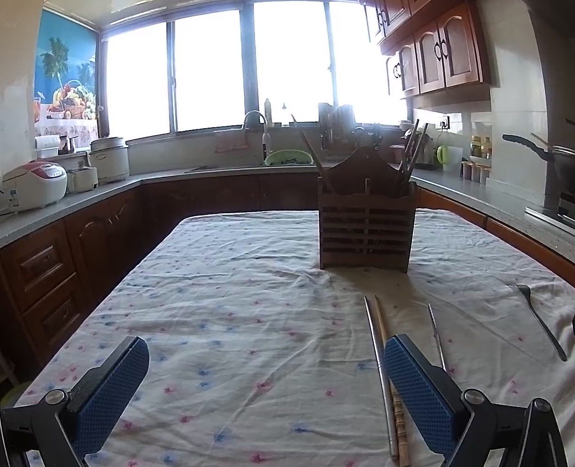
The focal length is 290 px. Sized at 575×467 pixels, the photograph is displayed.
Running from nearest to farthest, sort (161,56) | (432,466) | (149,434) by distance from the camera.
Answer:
(432,466), (149,434), (161,56)

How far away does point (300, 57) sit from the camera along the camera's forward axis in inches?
79.78

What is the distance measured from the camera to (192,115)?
2.14m

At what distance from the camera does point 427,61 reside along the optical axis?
4.195ft

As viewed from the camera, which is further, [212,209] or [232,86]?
[232,86]

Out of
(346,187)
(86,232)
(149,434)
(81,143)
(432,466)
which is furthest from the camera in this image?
(81,143)

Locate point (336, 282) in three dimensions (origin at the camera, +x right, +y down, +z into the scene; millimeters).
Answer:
(68, 68, 390)

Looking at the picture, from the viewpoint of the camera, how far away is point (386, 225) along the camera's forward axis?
0.40 m

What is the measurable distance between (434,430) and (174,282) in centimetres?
39.4

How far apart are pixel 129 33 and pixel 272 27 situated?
4.224ft

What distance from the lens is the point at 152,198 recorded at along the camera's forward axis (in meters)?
1.57

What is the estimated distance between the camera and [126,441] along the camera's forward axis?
14.4 centimetres

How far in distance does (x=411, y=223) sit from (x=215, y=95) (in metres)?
2.17

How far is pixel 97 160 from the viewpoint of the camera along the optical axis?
148.1 centimetres

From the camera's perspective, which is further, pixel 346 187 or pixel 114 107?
pixel 114 107

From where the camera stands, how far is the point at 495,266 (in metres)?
0.42

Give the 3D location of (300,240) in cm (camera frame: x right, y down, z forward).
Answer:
(2.6, 1.3, 55.7)

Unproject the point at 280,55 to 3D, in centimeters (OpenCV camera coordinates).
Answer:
(-2.9, -145.1, 201.8)

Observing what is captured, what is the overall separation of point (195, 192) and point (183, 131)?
3.020 feet

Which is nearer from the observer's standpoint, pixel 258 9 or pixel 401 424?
pixel 401 424

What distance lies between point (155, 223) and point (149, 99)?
4.060 ft

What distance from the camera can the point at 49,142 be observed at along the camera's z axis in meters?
1.26

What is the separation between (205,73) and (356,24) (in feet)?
4.43
